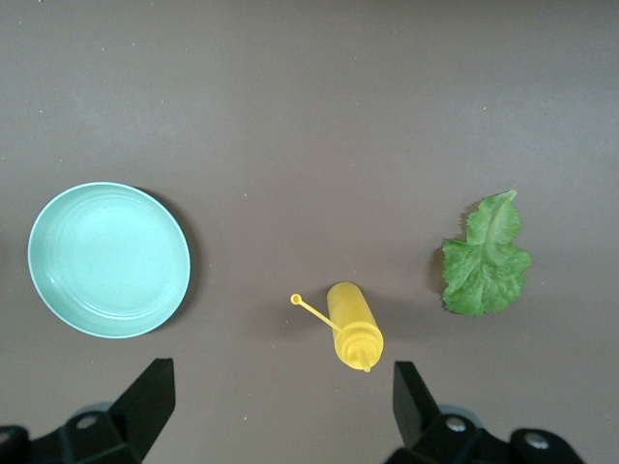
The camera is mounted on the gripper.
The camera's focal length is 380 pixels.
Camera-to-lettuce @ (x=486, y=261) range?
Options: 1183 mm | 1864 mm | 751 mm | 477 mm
477 mm
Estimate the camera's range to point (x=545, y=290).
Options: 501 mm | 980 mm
501 mm
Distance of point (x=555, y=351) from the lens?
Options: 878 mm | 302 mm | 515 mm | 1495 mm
515 mm
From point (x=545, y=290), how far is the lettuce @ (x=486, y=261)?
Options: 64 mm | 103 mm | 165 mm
103 mm
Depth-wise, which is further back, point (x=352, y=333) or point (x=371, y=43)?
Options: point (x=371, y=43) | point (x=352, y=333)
point (x=371, y=43)
